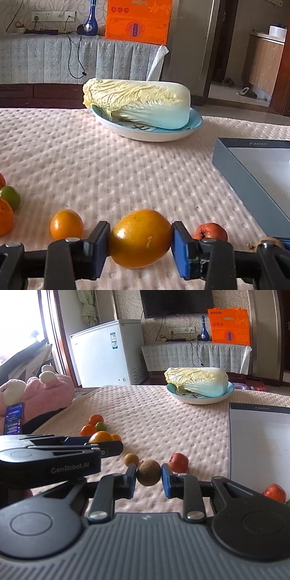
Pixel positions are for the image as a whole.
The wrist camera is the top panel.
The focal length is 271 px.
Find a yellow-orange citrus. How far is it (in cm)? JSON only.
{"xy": [140, 238], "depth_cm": 13.6}
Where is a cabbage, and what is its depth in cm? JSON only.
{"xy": [139, 103], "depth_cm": 45.8}
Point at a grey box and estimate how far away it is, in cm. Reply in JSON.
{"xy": [254, 144], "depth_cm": 41.7}
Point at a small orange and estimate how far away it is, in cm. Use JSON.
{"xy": [65, 224], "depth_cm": 23.2}
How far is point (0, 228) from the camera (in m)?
0.225
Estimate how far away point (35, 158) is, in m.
0.364
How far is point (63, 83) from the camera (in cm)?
170.3
